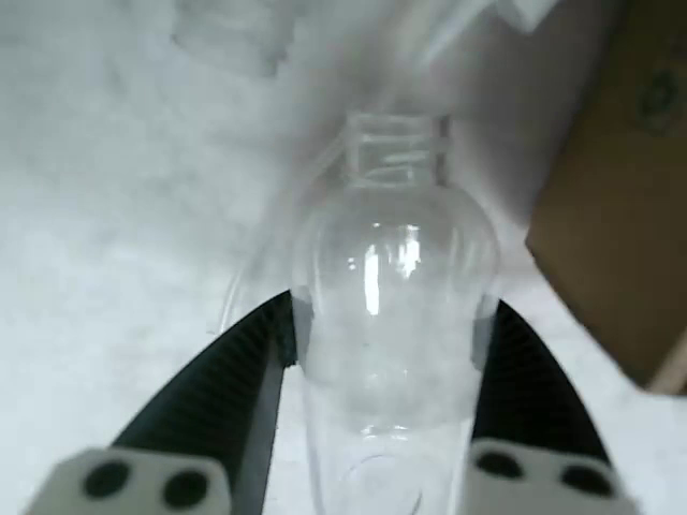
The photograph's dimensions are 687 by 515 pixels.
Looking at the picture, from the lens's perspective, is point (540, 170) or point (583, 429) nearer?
point (583, 429)

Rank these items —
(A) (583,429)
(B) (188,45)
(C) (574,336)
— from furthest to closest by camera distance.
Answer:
(C) (574,336) > (B) (188,45) > (A) (583,429)

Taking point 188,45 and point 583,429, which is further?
point 188,45

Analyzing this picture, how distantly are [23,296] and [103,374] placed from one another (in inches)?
1.34

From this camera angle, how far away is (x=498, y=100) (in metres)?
0.127

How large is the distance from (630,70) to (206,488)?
12.3 cm

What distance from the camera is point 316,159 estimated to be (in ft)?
0.438

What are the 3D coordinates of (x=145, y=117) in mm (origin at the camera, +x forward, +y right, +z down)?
(125, -53, -36)

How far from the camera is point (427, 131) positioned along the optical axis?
5.17 inches

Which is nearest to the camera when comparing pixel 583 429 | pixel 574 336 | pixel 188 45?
pixel 583 429

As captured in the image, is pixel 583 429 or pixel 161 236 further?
pixel 161 236

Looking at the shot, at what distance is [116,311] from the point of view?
0.147 metres

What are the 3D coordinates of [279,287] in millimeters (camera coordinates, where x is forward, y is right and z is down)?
(149, -23, 9)

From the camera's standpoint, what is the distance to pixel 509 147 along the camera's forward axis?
133mm

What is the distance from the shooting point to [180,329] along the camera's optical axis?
0.496 ft

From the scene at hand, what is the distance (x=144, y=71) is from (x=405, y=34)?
6.5 centimetres

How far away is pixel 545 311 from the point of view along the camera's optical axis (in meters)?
0.156

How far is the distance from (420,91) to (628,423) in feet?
0.470

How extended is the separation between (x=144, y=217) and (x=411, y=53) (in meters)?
0.085

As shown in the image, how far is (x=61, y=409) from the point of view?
0.163 metres

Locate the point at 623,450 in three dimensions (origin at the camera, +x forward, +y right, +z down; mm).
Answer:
(184, 103, 73)

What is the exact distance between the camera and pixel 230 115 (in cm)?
12.7

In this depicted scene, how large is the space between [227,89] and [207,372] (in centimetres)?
7.0
